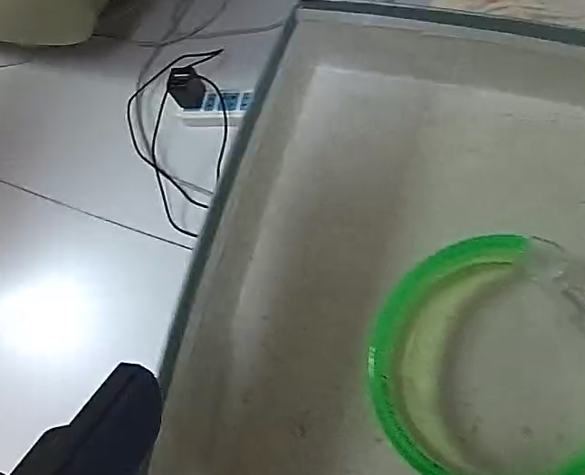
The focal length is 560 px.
Who's closer to the camera, the point at (152, 326) or the point at (218, 342)? Answer in a sentence. -> For the point at (152, 326) versus the point at (218, 342), closer to the camera is the point at (218, 342).
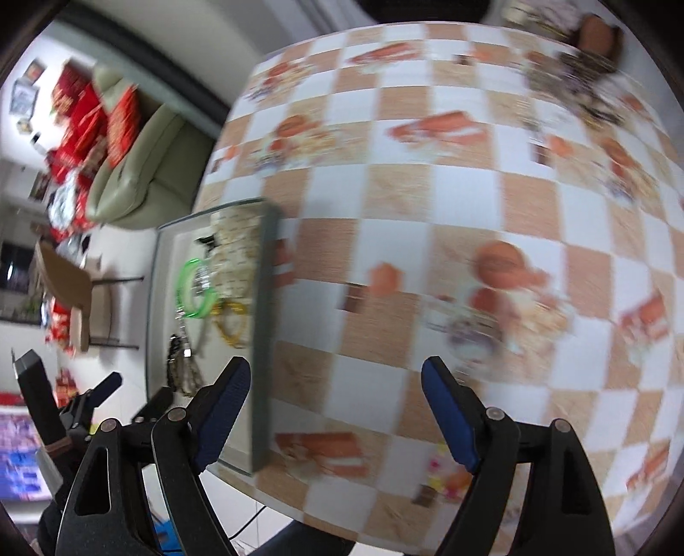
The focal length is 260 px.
Who's closer to the camera, the point at (182, 427) or the point at (398, 142)? Answer in a sentence. -> For the point at (182, 427) versus the point at (398, 142), closer to the camera is the point at (182, 427).
